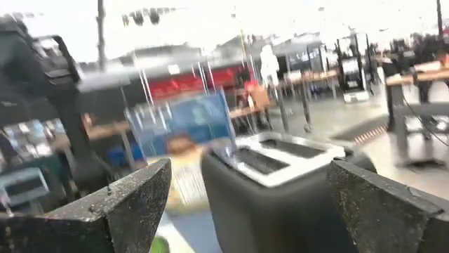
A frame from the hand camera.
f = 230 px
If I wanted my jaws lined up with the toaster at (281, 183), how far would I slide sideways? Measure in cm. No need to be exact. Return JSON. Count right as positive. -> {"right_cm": 3}
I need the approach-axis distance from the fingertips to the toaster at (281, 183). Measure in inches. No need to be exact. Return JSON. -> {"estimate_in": 2}
